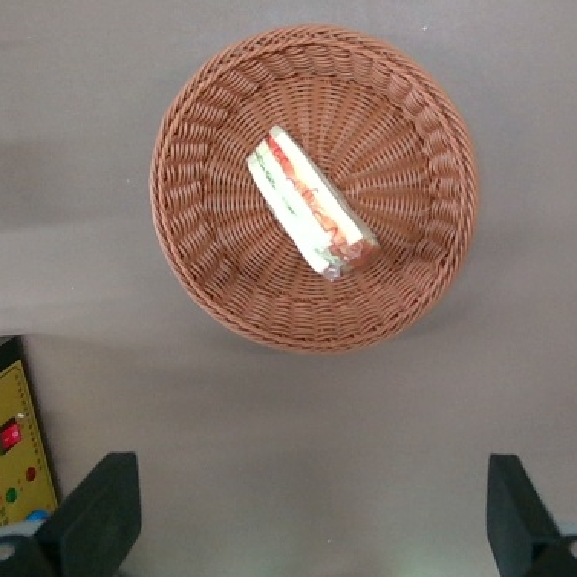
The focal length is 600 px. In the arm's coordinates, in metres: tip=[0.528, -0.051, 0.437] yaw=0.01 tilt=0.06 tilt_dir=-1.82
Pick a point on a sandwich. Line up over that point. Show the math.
Sandwich: at (309, 204)
Going straight down, the gripper lands at: (350, 248)
Offset right in the picture ≈ -0.034 m
Offset up in the picture ≈ 0.031 m
Picture right, in the arm's axes = (cos(yaw), sin(yaw)) = (cos(0.01), sin(0.01)) = (1.000, 0.010)
Picture up, in the arm's axes = (-sin(yaw), cos(yaw)) = (-0.010, 1.000)
Move = offset right × picture right + offset up × picture up = -0.034 × (1.000, 0.010) + 0.031 × (-0.010, 1.000) = (-0.034, 0.031) m
Goal = tip + move = (0.528, -0.051) + (-0.034, 0.031) = (0.494, -0.020) m
Length of the move = √((-0.034)² + 0.031²) = 0.046 m
Already lined up (within 0.02 m)? 0.046 ≥ 0.02, so no
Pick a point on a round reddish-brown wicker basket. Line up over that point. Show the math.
Round reddish-brown wicker basket: at (198, 250)
Going straight down, the gripper lands at: (350, 248)
Offset right in the picture ≈ -0.148 m
Offset up in the picture ≈ -0.018 m
Picture right, in the arm's axes = (cos(yaw), sin(yaw)) = (cos(0.01), sin(0.01)) = (1.000, 0.010)
Picture up, in the arm's axes = (-sin(yaw), cos(yaw)) = (-0.010, 1.000)
Move = offset right × picture right + offset up × picture up = -0.148 × (1.000, 0.010) + (-0.018) × (-0.010, 1.000) = (-0.148, -0.019) m
Goal = tip + move = (0.528, -0.051) + (-0.148, -0.019) = (0.380, -0.070) m
Length of the move = √((-0.148)² + (-0.019)²) = 0.149 m
Already lined up (within 0.02 m)? 0.149 ≥ 0.02, so no
